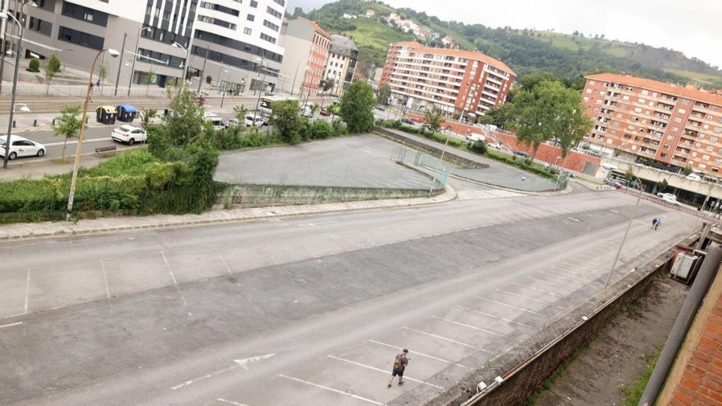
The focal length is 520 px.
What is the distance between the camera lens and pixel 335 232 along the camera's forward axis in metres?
32.5

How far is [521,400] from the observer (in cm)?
1505

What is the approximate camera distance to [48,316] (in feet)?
55.5

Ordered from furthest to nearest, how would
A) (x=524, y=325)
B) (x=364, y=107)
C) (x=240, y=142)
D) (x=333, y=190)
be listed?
(x=364, y=107) > (x=240, y=142) > (x=333, y=190) > (x=524, y=325)

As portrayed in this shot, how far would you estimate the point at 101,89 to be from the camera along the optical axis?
6306 cm

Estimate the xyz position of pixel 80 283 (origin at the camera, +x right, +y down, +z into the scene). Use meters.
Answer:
(-10.51, 3.00, 19.38)

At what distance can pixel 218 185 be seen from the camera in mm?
30656

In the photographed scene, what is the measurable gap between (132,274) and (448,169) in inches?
2032

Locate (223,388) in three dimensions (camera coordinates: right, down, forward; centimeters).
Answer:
(-409, 549, 1534)

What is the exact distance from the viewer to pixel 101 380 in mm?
14383

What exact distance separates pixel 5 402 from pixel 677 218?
78.3 m

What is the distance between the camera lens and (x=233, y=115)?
6894 centimetres

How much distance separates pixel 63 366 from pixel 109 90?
197ft

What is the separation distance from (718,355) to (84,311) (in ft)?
59.3

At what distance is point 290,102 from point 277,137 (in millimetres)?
4874

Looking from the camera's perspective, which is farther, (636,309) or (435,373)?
(636,309)

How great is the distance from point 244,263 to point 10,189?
35.8ft

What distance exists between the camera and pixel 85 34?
68.6m

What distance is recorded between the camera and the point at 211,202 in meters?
30.5

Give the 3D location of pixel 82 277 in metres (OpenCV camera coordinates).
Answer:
(-10.67, 2.85, 19.81)

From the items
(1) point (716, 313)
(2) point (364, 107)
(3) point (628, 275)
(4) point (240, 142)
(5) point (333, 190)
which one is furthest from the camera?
(2) point (364, 107)

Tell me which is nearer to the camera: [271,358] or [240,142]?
[271,358]

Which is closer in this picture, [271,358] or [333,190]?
[271,358]
